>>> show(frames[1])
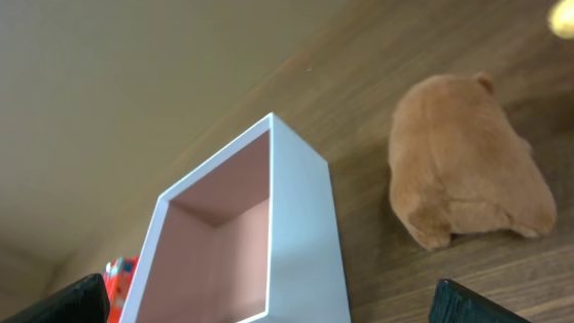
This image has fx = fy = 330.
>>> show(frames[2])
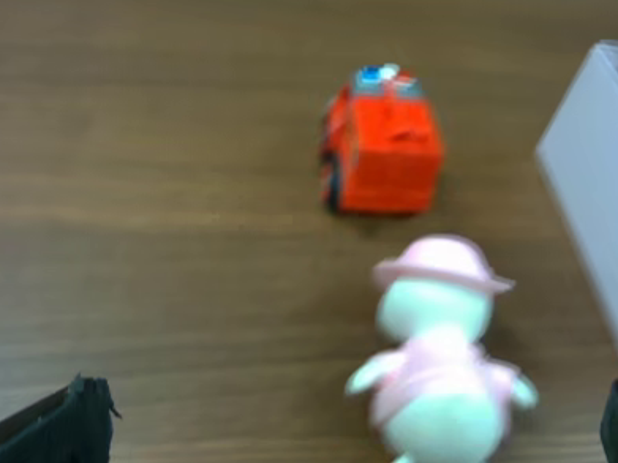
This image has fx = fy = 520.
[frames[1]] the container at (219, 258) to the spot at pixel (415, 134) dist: 28.6 centimeters.
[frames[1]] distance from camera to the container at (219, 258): 39.8 centimeters.
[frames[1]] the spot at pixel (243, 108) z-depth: 61.4 centimeters.
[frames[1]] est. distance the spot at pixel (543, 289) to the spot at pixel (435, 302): 13.1 centimeters.
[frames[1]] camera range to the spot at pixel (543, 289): 18.1 centimeters.
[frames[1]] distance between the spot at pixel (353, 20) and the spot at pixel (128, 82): 42.3 centimeters.
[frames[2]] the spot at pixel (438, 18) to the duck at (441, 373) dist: 43.1 centimeters.
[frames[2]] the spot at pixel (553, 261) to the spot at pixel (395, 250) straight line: 10.3 centimeters.
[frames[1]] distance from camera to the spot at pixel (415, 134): 20.0 centimeters.
